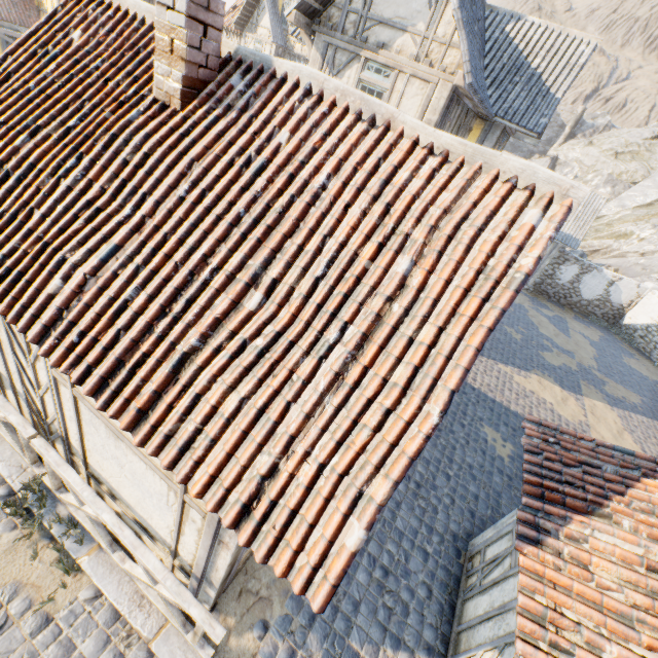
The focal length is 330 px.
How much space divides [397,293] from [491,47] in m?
13.5

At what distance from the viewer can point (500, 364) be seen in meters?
12.7

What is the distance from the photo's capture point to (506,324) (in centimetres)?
1598

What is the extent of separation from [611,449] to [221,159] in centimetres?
642

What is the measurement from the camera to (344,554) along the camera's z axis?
2.54m

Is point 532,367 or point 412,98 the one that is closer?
point 412,98

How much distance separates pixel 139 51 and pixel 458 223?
16.4 feet

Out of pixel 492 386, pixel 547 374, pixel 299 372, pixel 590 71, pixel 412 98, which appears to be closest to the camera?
pixel 299 372

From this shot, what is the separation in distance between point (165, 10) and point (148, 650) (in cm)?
756

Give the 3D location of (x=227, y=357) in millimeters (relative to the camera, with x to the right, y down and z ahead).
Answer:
(-955, 267, 3102)

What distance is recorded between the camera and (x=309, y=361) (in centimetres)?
305

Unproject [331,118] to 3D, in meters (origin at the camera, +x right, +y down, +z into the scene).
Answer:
(0.03, -2.43, 3.80)

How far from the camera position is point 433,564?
5988mm

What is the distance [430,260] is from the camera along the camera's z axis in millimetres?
3154

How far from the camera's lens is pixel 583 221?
763 inches

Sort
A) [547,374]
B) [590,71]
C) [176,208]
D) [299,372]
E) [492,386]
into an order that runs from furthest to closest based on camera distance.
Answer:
1. [590,71]
2. [547,374]
3. [492,386]
4. [176,208]
5. [299,372]

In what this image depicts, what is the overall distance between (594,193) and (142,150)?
80.8 ft

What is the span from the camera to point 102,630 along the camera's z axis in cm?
405

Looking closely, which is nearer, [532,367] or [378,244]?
[378,244]

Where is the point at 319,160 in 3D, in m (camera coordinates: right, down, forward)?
(-0.11, -1.85, 3.63)

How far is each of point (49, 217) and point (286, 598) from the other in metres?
6.06

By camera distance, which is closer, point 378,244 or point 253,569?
point 378,244

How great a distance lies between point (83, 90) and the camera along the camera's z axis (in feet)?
14.6
